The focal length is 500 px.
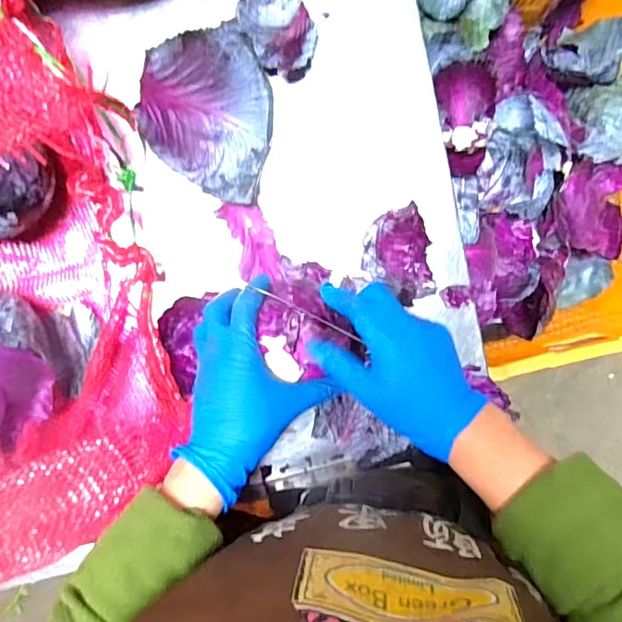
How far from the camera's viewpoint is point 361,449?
1.710 feet

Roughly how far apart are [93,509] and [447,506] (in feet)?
0.95

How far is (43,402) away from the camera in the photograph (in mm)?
442

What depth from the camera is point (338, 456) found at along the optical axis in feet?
1.76

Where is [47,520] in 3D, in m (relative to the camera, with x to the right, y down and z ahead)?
(-0.211, 0.168, 0.405)

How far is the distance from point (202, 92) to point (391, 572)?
44.6cm

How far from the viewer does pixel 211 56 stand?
46.3 cm

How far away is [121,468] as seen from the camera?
16.23 inches

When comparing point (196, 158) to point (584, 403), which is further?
point (584, 403)

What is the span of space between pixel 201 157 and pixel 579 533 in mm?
442

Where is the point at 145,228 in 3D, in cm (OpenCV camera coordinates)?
(-16.9, -8.4, 51.1)

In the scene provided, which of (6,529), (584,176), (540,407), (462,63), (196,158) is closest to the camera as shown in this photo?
(6,529)

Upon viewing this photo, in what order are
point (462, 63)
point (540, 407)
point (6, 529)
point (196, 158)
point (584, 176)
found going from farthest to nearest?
point (540, 407), point (584, 176), point (462, 63), point (196, 158), point (6, 529)

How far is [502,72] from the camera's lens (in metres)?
0.76

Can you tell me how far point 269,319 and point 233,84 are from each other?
0.786 ft

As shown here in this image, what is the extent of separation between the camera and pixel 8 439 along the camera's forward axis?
423mm

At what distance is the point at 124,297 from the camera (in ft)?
1.53

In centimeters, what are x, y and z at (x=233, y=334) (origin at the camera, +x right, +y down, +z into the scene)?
(-6.4, 1.9, 40.9)

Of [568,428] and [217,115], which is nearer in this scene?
[217,115]

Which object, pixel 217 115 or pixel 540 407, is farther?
pixel 540 407

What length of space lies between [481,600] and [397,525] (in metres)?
0.07

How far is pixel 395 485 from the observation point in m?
0.42

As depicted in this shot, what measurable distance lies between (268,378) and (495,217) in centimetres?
55.7
